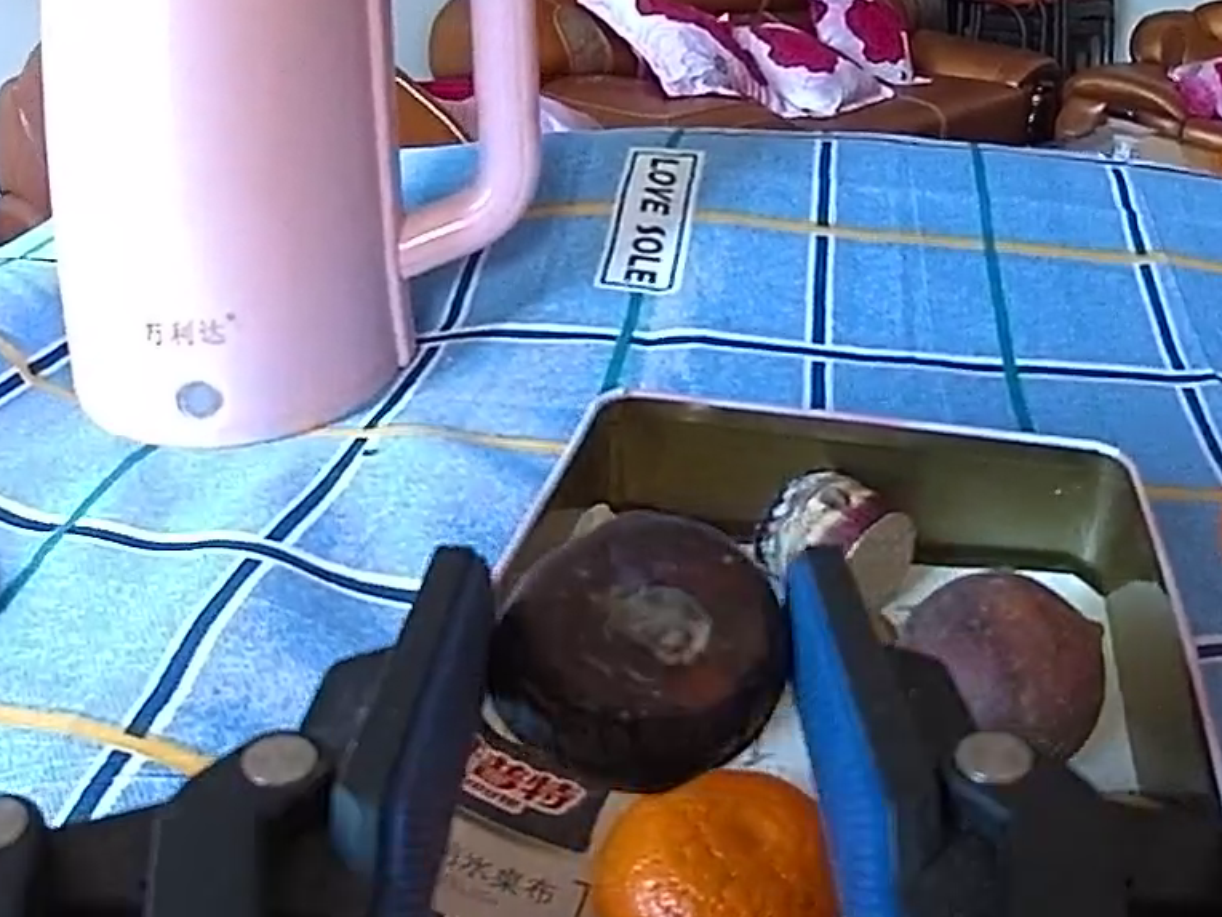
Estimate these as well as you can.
To fix the centring error on the blue checked cloth at <162, 600>, should the camera be rotated right or left?

Left.

Is the pixel column number of the blue checked cloth at <162, 600> higher than that of the image's centre column?

No.

